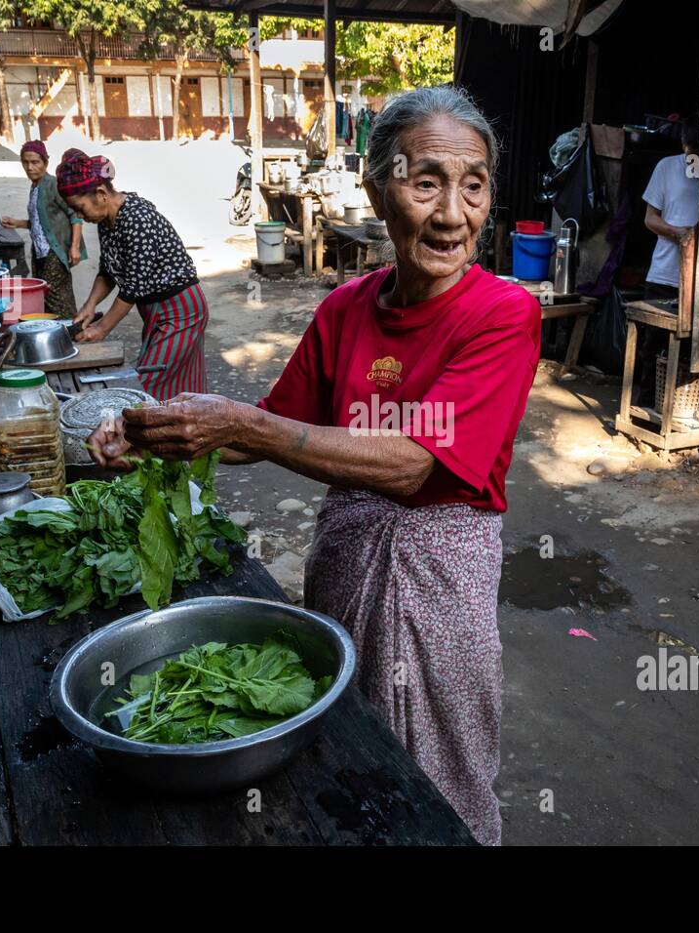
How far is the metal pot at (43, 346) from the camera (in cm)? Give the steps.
Edge pixels: (11, 352), (77, 351)
Actual size ≈ 34.3 cm
Size in pixels = √((77 − 11)² + (352 − 351)²) = 66 px
Focal length ≈ 890 px
Depth = focal length × actual size ÷ size in pixels = 890 × 34.3 ÷ 66 = 462.5 cm
